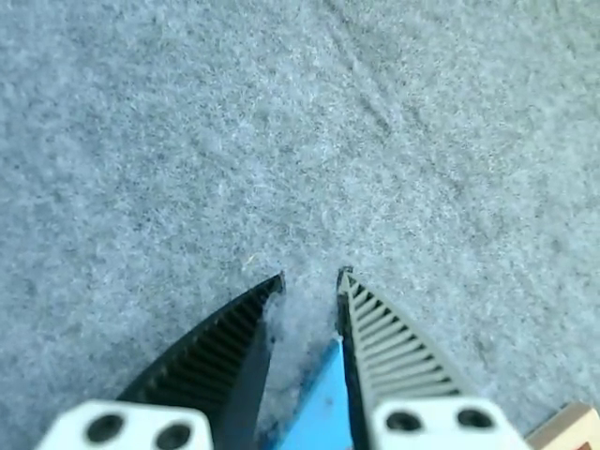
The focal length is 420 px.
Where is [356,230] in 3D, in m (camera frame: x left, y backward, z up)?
(-0.020, -0.150, -0.002)

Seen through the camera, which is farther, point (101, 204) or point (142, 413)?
point (101, 204)

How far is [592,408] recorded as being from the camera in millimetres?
163

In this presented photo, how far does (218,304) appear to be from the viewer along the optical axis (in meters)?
0.136

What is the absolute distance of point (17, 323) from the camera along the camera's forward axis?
4.80 inches

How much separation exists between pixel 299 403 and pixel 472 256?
0.276 feet

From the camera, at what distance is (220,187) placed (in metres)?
0.139

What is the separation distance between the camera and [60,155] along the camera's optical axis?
12.8 cm

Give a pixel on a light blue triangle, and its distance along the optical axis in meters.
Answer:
[324,410], 0.135 meters

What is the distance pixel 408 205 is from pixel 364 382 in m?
0.086

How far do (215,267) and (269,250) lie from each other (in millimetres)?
19

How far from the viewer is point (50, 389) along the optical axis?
0.401ft

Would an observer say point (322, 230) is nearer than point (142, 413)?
No

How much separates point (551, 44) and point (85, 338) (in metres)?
0.207

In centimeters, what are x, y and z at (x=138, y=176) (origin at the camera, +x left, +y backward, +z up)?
(5.0, -13.3, 1.5)

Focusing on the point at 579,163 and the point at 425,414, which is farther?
the point at 579,163

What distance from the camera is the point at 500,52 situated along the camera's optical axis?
0.555 feet

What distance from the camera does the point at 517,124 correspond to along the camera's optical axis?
0.557 feet
